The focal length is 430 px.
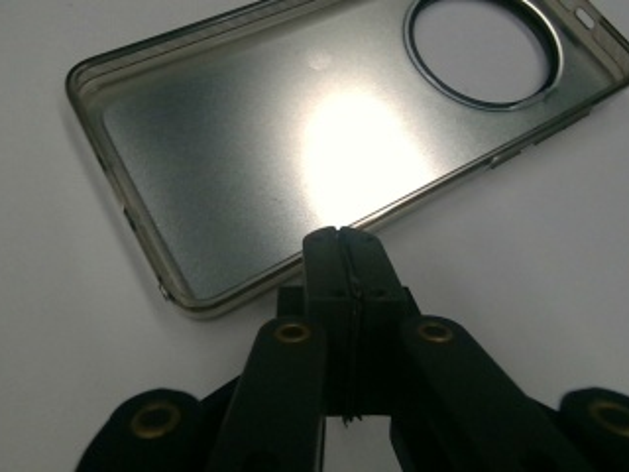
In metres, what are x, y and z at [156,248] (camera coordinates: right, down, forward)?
(-0.041, 0.003, 0.110)

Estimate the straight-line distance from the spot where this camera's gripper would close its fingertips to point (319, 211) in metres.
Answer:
0.018

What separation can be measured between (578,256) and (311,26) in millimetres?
113

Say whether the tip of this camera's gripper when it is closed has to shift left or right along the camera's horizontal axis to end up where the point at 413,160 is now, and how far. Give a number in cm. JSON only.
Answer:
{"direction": "right", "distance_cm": 2.6}

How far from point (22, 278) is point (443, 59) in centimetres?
14.5

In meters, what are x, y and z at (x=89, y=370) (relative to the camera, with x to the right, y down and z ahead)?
(-0.053, 0.032, 0.098)

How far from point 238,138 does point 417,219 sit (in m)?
0.058

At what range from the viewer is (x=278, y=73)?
13.6 cm

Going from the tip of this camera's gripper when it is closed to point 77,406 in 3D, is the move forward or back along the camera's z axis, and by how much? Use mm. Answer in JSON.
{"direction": "back", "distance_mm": 18}

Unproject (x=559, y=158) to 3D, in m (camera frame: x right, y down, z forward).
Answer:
(0.080, -0.025, 0.142)

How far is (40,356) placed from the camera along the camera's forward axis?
0.097 meters

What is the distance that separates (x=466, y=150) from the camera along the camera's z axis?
13.7 cm

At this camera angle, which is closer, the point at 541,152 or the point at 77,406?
the point at 77,406

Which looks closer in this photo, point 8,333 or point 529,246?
point 8,333

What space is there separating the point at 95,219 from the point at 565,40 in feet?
0.566

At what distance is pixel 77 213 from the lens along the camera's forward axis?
0.110 m

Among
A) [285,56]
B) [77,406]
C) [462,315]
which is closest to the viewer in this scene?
[77,406]

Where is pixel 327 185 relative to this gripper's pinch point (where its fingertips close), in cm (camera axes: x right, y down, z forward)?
(-0.1, -2.3, 1.2)

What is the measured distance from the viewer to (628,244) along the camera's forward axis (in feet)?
0.438

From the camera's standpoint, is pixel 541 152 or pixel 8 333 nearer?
pixel 8 333

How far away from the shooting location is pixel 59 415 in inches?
3.67

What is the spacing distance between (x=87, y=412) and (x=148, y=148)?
2.76 inches

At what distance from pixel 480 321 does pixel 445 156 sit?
0.051m

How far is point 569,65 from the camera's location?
6.14 inches

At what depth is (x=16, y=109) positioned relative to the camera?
0.118 m

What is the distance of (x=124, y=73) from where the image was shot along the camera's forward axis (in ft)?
0.419

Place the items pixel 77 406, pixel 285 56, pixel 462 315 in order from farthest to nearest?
pixel 285 56 → pixel 462 315 → pixel 77 406
